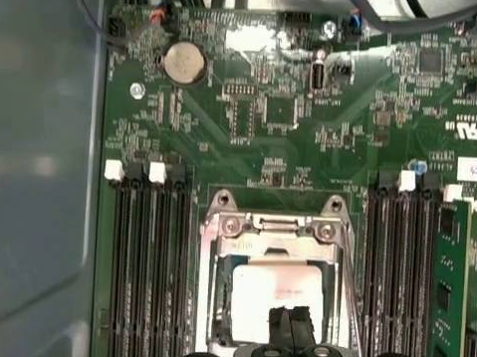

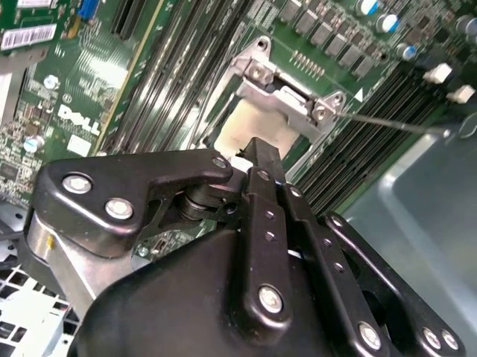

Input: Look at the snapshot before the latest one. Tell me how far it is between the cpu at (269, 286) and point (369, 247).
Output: approx. 2.1 in
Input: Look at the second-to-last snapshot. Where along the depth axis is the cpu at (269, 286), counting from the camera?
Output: approx. 7.5 in
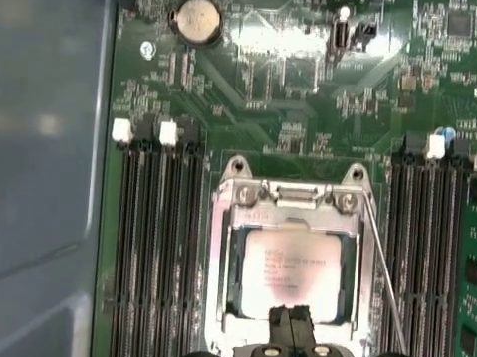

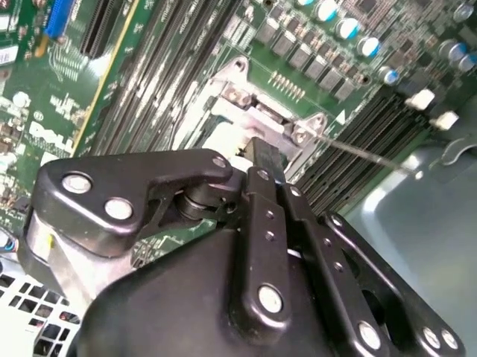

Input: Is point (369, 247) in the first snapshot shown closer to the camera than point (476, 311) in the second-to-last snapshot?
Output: no
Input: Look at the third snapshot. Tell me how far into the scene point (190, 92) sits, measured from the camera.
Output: approx. 7.3 in
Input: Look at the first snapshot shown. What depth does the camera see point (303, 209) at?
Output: approx. 7.7 in
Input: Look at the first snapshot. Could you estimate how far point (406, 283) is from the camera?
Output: approx. 7.5 in
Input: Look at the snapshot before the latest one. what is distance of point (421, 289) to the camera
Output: approx. 7.0 in
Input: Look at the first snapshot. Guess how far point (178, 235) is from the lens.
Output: approx. 7.8 in
